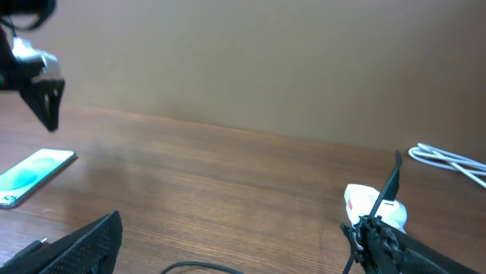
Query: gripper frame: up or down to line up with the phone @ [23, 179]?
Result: It's down.
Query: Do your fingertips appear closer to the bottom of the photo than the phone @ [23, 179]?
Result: Yes.
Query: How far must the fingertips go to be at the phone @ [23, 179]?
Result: 449 millimetres away.
